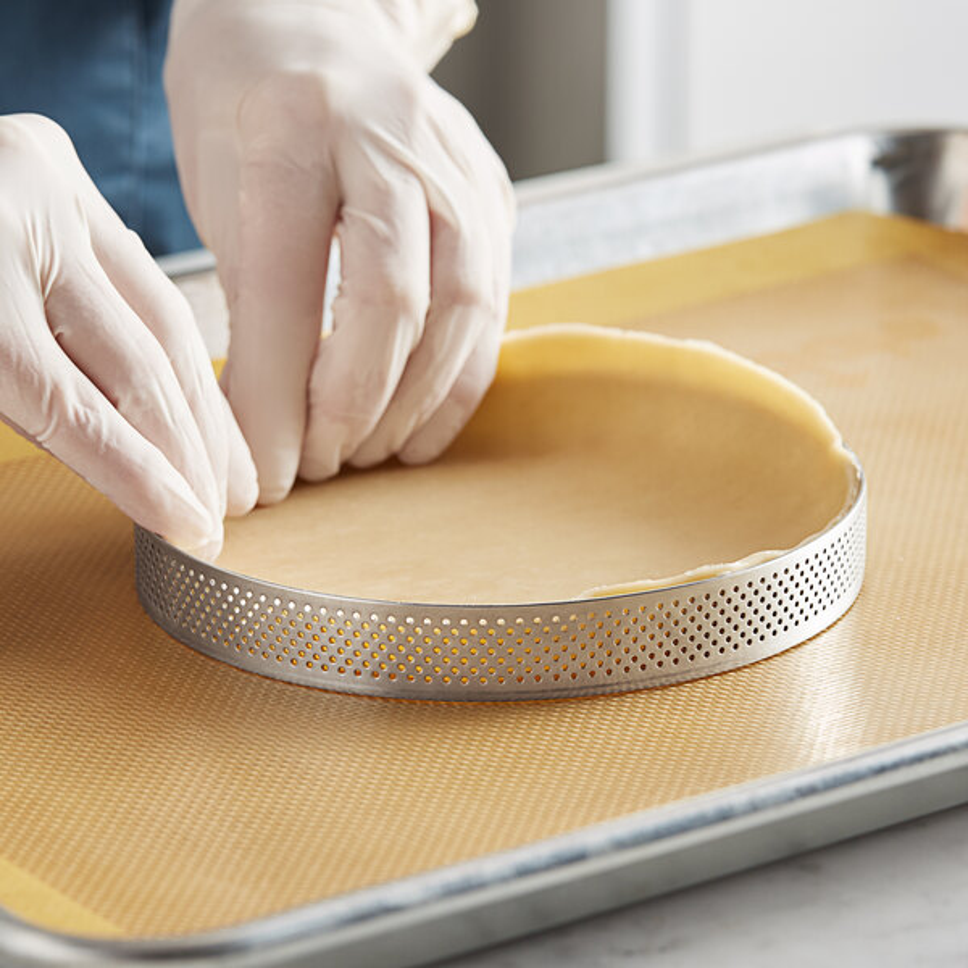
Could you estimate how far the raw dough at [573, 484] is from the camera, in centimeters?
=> 58
